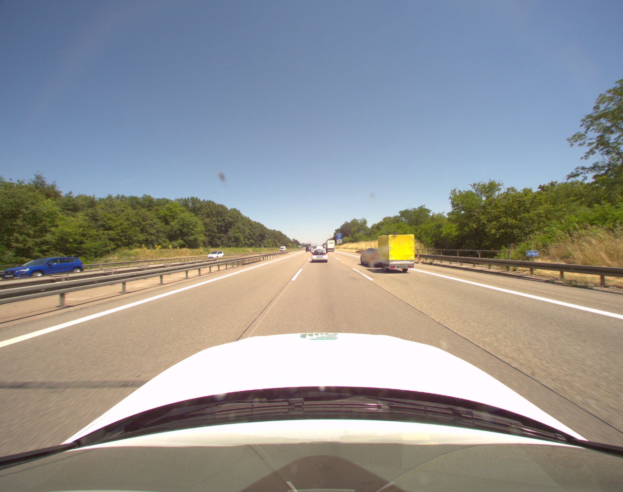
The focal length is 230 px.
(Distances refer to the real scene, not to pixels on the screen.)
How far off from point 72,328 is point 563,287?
14217mm

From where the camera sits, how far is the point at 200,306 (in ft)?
20.3

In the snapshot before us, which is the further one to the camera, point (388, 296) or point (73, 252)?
point (73, 252)

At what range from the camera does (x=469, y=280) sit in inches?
409

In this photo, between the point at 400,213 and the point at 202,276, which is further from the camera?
the point at 400,213

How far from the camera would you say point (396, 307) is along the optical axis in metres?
5.85

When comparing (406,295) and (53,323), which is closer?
(53,323)

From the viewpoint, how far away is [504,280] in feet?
33.5

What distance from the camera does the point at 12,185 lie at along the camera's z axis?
33382 mm

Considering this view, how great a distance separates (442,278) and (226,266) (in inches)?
566

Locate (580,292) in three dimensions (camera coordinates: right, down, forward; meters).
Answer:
(8.43, 1.53, 7.44)

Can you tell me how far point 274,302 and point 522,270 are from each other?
13089mm

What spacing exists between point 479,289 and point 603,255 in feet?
22.0

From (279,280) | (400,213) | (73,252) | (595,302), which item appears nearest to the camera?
(595,302)

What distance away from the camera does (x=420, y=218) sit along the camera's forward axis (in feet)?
183

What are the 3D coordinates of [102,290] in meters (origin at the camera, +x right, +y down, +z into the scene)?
(-8.26, 1.76, 9.03)

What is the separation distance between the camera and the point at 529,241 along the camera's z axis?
14.9 metres

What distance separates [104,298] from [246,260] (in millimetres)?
14899

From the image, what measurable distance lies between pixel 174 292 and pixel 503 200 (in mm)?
40267

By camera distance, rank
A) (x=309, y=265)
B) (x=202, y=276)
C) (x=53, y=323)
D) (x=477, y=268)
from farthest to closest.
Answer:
(x=309, y=265), (x=477, y=268), (x=202, y=276), (x=53, y=323)

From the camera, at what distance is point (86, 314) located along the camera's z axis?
5586 millimetres

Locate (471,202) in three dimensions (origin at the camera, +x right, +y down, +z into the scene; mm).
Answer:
(20415, -5484, 30641)

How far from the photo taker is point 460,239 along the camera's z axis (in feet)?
111
